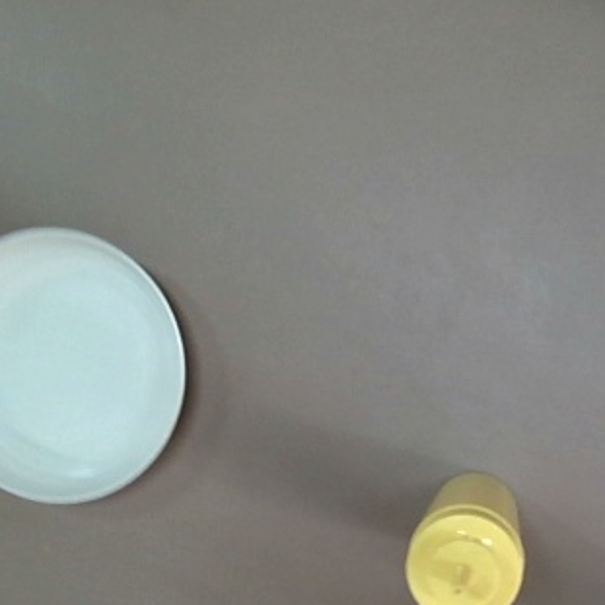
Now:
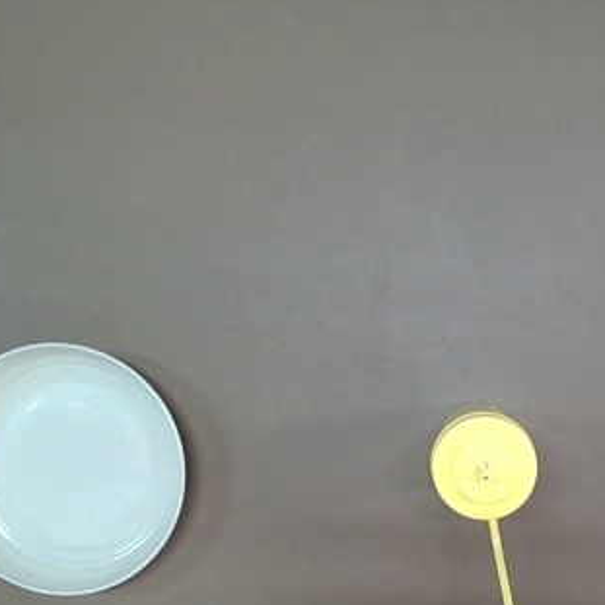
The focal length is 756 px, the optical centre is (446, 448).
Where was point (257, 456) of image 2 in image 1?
[253, 434]
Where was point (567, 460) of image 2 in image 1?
[554, 569]
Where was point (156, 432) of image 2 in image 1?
[163, 368]
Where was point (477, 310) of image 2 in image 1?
[530, 385]
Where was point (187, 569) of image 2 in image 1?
[139, 513]
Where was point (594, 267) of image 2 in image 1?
out of view
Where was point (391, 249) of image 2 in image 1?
[471, 289]
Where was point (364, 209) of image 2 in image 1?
[461, 237]
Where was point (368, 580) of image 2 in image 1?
[309, 601]
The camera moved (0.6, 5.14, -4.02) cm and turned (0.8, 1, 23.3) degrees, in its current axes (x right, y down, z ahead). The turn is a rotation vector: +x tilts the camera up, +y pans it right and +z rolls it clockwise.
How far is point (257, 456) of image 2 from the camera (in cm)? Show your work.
Same point in image 1: (253, 434)
Lens distortion: small
With the camera's turn undone = (253, 434) rotated by (-0.8, -1, -23.3) degrees = (252, 525)
Disparity in y = 525 - 456 = 69 px
Pixels from centre = 525 - 448 = 77 px
Depth = (focal length * move down - pixels from centre * move ahead) / disparity = (756 * 5.14 - 77 * (-4.02)) / 69 = (3885.84 - (-309.54)) / 69 = 4195.38 / 69 = 60.8 cm
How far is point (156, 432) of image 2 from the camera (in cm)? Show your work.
Same point in image 1: (163, 368)
Lens distortion: small
With the camera's turn undone = (163, 368) rotated by (-0.8, -1, -23.3) degrees = (142, 500)
Disparity in y = 500 - 432 = 68 px
Pixels from centre = 500 - 448 = 52 px
Depth = (focal length * move down - pixels from centre * move ahead) / disparity = (756 * 5.14 - 52 * (-4.02)) / 68 = (3885.84 - (-209.04)) / 68 = 4094.88 / 68 = 60.2 cm
